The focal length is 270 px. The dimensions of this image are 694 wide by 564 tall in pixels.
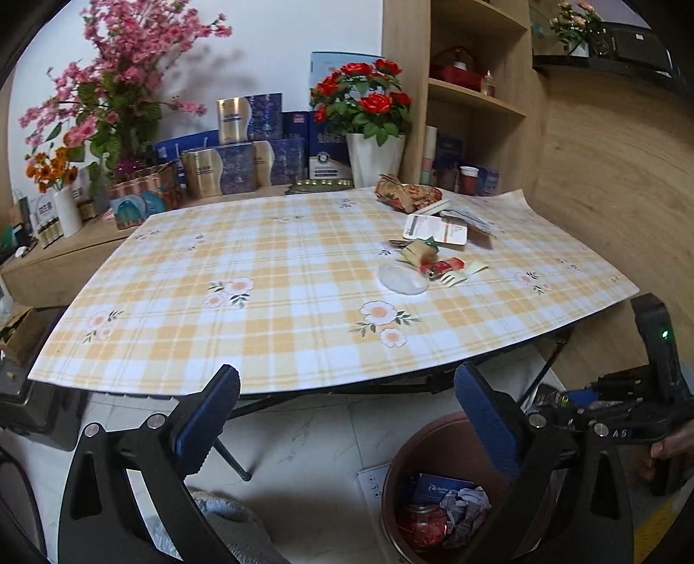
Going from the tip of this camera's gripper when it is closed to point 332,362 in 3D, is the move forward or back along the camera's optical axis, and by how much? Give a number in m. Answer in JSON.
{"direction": "forward", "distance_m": 0.096}

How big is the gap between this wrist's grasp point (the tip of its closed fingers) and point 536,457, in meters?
0.10

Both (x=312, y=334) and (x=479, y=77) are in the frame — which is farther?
(x=479, y=77)

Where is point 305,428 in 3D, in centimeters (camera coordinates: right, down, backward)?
(-10.4, 37.2, -63.4)

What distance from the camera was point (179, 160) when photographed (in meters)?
0.73

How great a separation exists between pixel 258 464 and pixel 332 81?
1.01 m

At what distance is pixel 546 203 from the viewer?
0.74 meters

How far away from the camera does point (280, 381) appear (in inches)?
8.10

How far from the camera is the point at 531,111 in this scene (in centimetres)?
60.0

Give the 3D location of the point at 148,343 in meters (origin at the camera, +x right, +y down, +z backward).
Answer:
(-0.206, 0.058, -0.222)

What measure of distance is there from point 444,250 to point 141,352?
445mm

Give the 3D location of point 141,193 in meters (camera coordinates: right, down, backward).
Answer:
(-0.572, -0.267, -0.553)

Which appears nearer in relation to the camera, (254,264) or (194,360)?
(194,360)

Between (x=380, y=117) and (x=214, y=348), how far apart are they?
643mm

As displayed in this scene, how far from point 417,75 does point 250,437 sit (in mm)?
1084

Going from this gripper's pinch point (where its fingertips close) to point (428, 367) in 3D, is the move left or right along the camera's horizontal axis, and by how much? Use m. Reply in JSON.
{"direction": "right", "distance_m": 0.075}

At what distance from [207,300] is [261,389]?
14.5 centimetres

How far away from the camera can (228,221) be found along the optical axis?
0.49 meters

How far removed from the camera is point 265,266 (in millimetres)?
351

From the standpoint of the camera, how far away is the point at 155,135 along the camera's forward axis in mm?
733

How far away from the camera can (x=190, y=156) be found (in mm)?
685

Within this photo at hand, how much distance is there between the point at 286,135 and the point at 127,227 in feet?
1.96

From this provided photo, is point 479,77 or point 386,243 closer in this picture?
point 386,243

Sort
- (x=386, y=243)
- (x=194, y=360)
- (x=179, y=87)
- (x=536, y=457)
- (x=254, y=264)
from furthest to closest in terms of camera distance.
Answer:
1. (x=179, y=87)
2. (x=386, y=243)
3. (x=254, y=264)
4. (x=194, y=360)
5. (x=536, y=457)

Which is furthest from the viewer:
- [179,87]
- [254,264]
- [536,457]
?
[179,87]

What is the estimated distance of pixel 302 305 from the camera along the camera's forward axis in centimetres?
28.7

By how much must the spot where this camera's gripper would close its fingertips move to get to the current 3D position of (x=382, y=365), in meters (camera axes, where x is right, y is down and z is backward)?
(0.033, 0.033, -0.094)
